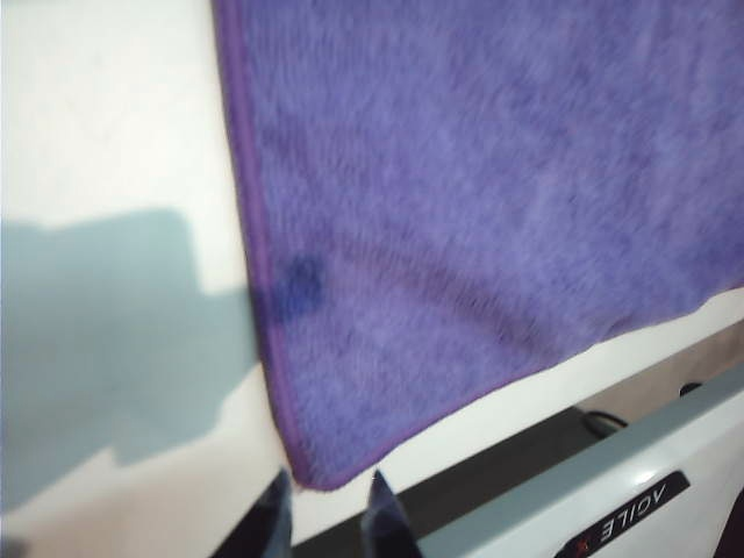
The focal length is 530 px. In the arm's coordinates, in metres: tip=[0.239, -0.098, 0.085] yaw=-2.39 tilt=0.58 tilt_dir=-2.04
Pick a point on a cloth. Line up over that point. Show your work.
Cloth: at (488, 198)
Spot straight below the gripper: (236, 362)
Offset right in the picture ≈ 0.081 m
Offset up in the picture ≈ 0.040 m
Picture right, in the arm's axes = (cos(yaw), sin(yaw)) = (cos(-2.39), sin(-2.39)) = (-0.731, -0.683)
Picture up, in the arm's axes = (-sin(yaw), cos(yaw)) = (0.683, -0.731)
Move = offset right × picture right + offset up × picture up = 0.081 × (-0.731, -0.683) + 0.040 × (0.683, -0.731) = (-0.032, -0.085) m
New position = tip + move = (0.239, -0.098) + (-0.032, -0.085) = (0.207, -0.183) m
Length of the move = √((-0.032)² + (-0.085)²) = 0.091 m
Lined up before moving (within 0.02 m)? 0.091 ≥ 0.02, so no
